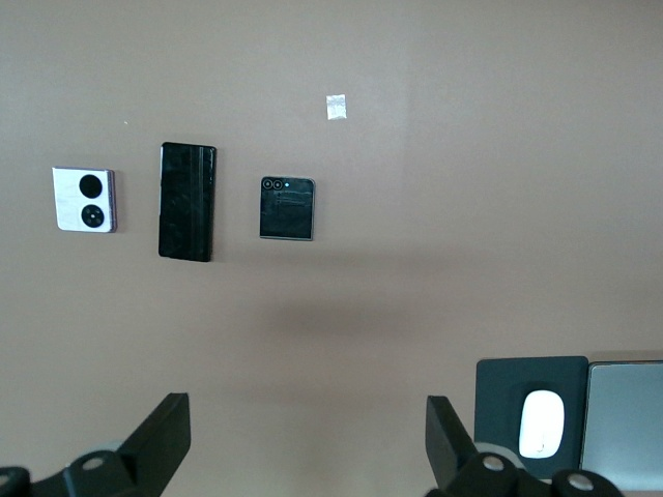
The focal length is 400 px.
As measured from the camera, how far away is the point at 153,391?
60.8 centimetres

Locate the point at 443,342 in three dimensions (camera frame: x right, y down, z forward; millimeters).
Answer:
(158, 129, 580)

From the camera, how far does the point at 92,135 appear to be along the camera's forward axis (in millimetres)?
532

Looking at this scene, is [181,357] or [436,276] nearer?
[436,276]

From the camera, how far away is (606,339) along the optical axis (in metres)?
0.572

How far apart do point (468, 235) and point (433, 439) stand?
442mm

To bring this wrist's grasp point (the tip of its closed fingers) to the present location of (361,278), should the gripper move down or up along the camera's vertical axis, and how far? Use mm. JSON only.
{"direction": "up", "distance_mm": 27}

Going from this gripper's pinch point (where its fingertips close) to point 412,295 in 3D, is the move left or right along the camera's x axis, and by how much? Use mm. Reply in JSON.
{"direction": "right", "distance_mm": 120}

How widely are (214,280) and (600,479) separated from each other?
1.740 ft

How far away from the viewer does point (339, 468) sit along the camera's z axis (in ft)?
2.057

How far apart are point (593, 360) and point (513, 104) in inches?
15.09

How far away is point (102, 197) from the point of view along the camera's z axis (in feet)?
1.768

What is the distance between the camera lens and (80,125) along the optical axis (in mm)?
530

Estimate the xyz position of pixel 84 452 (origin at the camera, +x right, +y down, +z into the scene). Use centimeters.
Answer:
(-39.7, 31.7, 63.0)

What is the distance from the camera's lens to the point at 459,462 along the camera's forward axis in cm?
11.3

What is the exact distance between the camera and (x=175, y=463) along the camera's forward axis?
137 mm

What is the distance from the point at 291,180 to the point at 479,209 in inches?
10.01

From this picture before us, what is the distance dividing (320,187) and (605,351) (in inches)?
18.58

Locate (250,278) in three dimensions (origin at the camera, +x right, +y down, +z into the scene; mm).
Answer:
(-120, 35, 568)

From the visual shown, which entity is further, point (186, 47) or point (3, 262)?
point (3, 262)

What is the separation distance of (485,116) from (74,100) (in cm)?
53.7

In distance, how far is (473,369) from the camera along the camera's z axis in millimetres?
586

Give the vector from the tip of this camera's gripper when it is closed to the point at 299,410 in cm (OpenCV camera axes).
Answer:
(-4.3, 17.7, 44.4)

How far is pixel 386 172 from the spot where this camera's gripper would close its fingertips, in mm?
413

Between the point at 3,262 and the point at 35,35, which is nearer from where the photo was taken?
the point at 35,35
